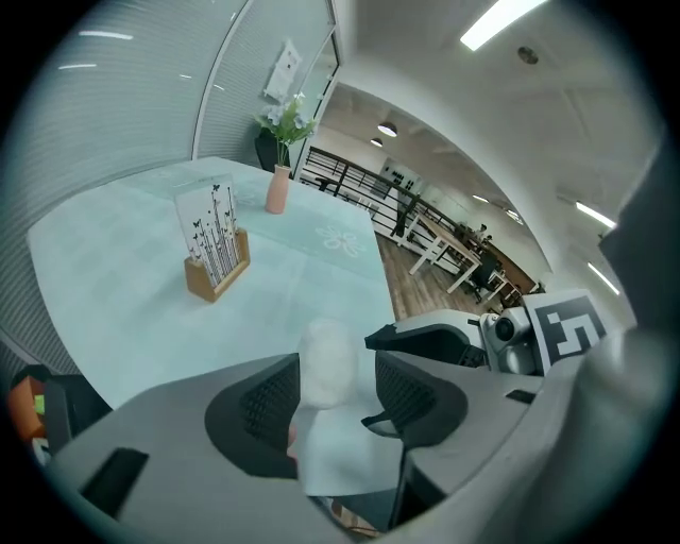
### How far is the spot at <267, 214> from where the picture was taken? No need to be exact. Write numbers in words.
forty-two centimetres

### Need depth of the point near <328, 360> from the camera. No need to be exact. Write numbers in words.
ten centimetres

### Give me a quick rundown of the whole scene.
A gripper is over a pale table by a glass partition, with a whitish object between its fingers. On the table are a flower arrangement and a clear decorated panel in a wooden base. Behind it is an open office-like space with desks, a wood-look floor and ceiling lights.

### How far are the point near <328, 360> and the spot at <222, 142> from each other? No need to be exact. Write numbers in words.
one hundred thirty centimetres

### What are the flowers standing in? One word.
Vase

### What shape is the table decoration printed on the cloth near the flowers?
A flower outline with rounded petals

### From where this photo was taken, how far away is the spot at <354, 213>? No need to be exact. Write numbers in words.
seventy-seven centimetres

